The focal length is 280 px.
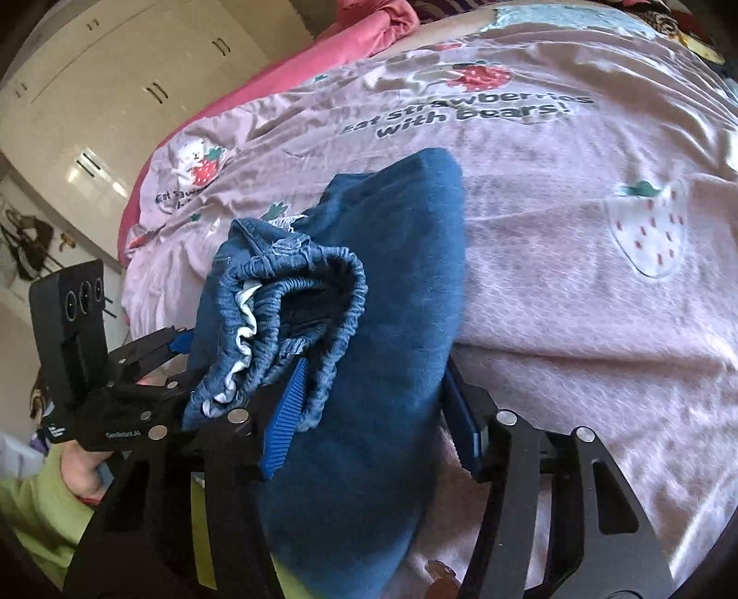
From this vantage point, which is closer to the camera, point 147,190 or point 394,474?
point 394,474

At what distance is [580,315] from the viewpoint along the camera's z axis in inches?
3.52

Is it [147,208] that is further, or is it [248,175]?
[147,208]

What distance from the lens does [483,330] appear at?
0.107 metres

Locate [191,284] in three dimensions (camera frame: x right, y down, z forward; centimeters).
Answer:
(-21.2, -1.2, 29.3)

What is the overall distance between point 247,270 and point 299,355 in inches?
1.58

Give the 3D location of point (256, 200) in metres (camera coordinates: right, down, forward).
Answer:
(-0.135, -0.113, 0.311)

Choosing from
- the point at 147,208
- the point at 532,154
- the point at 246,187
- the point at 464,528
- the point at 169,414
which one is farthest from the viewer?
the point at 147,208

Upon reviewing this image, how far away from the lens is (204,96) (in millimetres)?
1673

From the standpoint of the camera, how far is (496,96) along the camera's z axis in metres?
0.197

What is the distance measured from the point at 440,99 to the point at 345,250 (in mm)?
228

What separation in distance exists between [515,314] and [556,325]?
0.060 ft

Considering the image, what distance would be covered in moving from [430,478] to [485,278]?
0.086 meters

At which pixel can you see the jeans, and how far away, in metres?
(392, 277), 0.120 metres

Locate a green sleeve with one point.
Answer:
(28, 507)

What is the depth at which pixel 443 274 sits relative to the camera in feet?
0.366

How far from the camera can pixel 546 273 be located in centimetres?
10.4

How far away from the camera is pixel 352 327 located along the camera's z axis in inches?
4.36

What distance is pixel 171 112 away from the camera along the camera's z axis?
1495 mm
